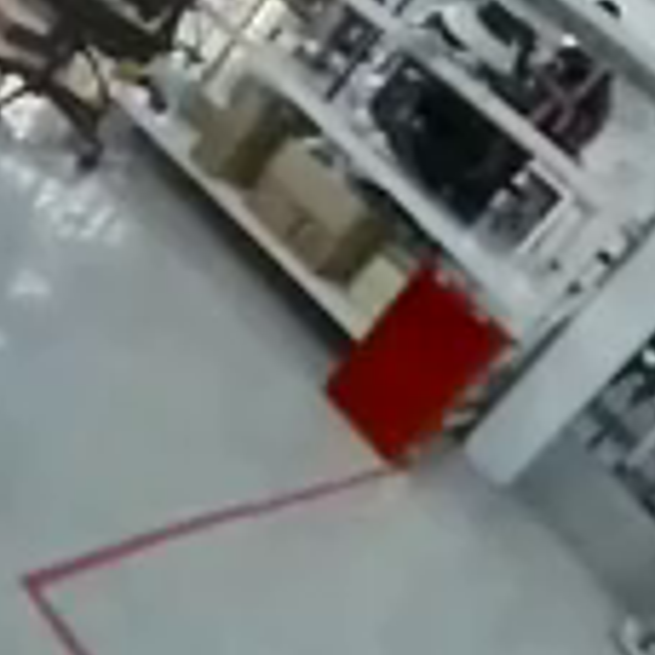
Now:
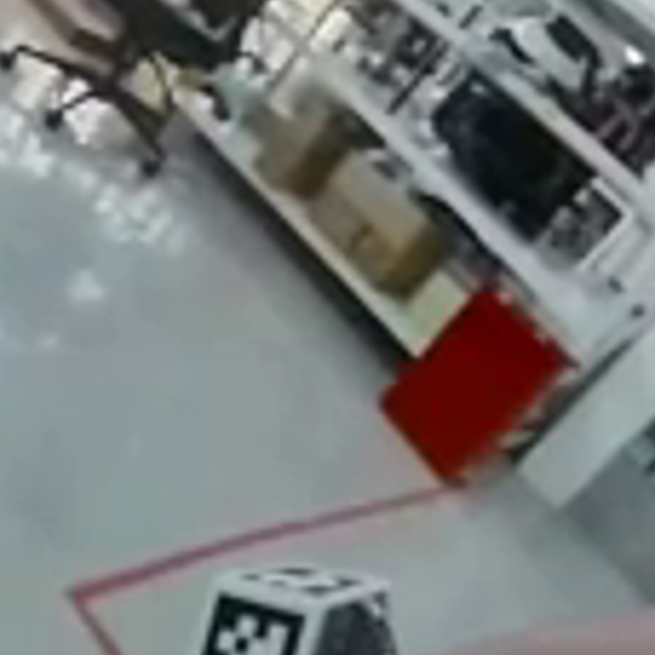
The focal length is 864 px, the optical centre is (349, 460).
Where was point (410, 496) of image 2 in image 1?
[357, 478]
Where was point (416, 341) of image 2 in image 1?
[357, 325]
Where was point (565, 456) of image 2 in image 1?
[508, 434]
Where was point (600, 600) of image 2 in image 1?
[550, 579]
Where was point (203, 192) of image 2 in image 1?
[142, 183]
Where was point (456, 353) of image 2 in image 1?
[397, 335]
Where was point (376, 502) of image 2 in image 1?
[324, 484]
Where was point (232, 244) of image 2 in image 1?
[172, 234]
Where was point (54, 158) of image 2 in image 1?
out of view
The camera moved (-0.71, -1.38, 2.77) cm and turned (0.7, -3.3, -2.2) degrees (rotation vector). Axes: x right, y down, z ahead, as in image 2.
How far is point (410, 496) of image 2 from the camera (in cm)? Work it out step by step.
Same point in image 1: (357, 478)
Lens distortion: small
Without the rotation = (357, 478) rotated by (-0.7, 3.3, 2.2) degrees = (406, 490)
Disparity in y = 490 - 496 = -6 px, too small to triangulate
Estimated depth: about 206.9 cm
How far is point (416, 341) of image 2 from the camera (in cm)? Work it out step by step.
Same point in image 1: (357, 325)
Lens distortion: small
Without the rotation = (357, 325) rotated by (-0.7, 3.3, 2.2) degrees = (412, 337)
Disparity in x = 412 - 416 = -4 px, too small to triangulate
Estimated depth: about 246.9 cm
